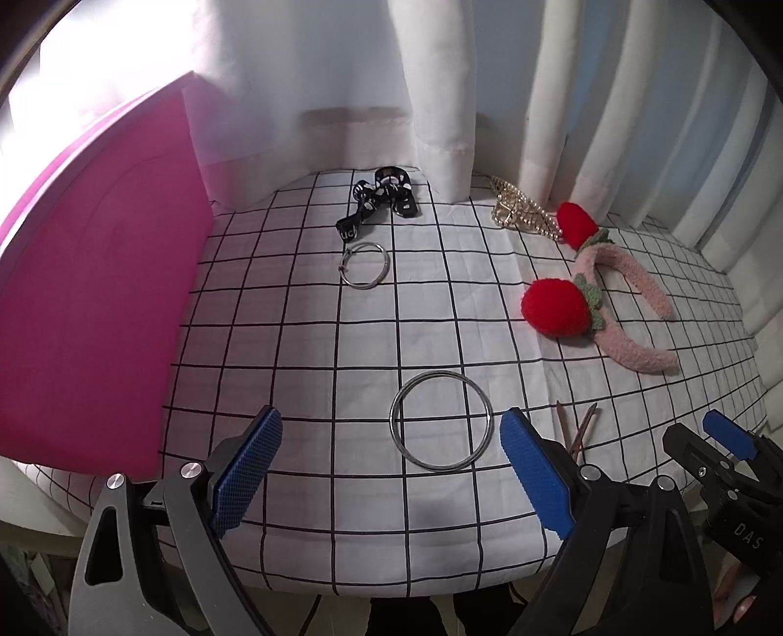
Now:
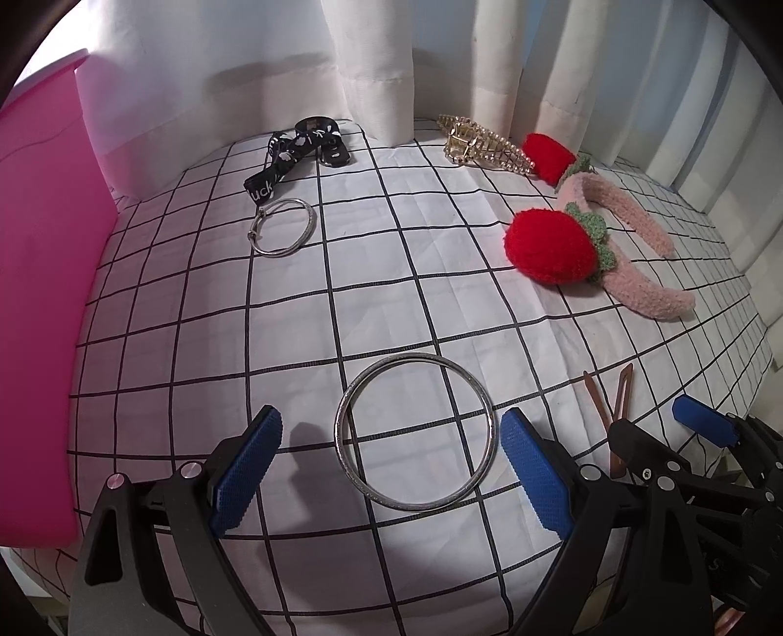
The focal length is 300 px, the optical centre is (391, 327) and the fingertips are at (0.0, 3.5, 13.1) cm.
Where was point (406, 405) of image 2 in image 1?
[437, 403]
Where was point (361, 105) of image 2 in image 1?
[431, 167]
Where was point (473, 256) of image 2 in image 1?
[498, 308]
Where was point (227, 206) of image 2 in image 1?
[319, 237]
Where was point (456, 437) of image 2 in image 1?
[465, 428]
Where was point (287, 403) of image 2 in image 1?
[360, 390]
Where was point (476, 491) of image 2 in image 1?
[472, 465]
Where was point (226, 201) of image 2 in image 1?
[317, 232]
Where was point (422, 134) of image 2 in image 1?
[477, 192]
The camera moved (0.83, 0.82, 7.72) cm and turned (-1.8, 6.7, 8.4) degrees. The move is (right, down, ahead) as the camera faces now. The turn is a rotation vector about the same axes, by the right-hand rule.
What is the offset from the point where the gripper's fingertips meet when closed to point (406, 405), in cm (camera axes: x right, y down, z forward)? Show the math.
Same point in image 1: (437, 403)
Lens distortion: small
With the camera's turn undone = (437, 403) rotated by (1.8, -6.7, -8.4) degrees = (411, 387)
Disparity in y = 387 - 405 = -18 px
Pixels from centre = 387 - 327 = 60 px
Depth = (focal length · move down - pixels from centre · move ahead) / disparity = (300 · 0.82 - 60 · 7.72) / (-18) = (246 - 463.2) / (-18) = -217.2 / (-18) = 12.1 cm
Right of the camera = (x - centre x) · depth / focal length = (406 - 391) · 12.1 / 300 = 0.6 cm
Down from the camera = (y - centre y) · depth / focal length = (405 - 327) · 12.1 / 300 = 3.1 cm
From the fingertips = (right, down, depth) - fingertips = (0.6, 3.1, 12.1) - (0.0, 3.5, 13.1) = (0.6, -0.4, -1.0) cm
Between the fingers? yes
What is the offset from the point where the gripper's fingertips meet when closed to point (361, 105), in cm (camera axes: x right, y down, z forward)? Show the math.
Same point in image 1: (431, 167)
Lens distortion: too large to triangulate
Estimated depth ≈ 21.0 cm
Right of the camera ≈ -2.6 cm
Down from the camera ≈ -19.5 cm
From the fingertips = (right, down, depth) - fingertips = (-2.6, -19.5, 21.0) - (0.0, 3.5, 13.1) = (-2.6, -23.0, 7.9) cm
Between the fingers? no
